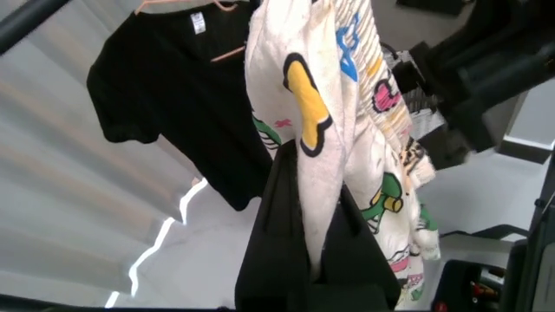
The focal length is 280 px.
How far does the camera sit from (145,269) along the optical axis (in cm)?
139.3

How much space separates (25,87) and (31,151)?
20.4cm

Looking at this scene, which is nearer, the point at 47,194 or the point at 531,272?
the point at 531,272

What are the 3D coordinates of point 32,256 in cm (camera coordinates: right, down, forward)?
(-86.8, 35.5, 99.8)

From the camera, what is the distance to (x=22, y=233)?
95.6cm

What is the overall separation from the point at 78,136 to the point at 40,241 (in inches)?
15.99

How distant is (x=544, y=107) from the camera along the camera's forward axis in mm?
858

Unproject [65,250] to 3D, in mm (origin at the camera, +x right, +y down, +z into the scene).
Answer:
(-823, 369, 1095)

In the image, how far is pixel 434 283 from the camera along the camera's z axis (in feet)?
2.501

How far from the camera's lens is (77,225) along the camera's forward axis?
43.59 inches

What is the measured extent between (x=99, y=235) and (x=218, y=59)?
1060 mm

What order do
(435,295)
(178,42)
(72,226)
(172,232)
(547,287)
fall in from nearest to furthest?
(547,287) < (178,42) < (435,295) < (72,226) < (172,232)

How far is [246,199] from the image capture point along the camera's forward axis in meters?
0.930

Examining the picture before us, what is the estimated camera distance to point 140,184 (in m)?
1.280

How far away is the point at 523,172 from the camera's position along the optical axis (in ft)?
3.391

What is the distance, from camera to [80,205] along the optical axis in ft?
3.575

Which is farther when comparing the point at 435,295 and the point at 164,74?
the point at 435,295

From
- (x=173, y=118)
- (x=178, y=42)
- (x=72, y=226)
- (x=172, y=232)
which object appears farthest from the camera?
(x=172, y=232)

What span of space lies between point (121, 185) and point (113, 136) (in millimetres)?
660

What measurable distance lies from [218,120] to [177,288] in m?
1.004

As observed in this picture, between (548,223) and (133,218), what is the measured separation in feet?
4.604

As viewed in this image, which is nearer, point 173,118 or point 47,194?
point 173,118

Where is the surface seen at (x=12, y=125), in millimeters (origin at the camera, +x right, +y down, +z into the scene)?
(-804, -99, 853)
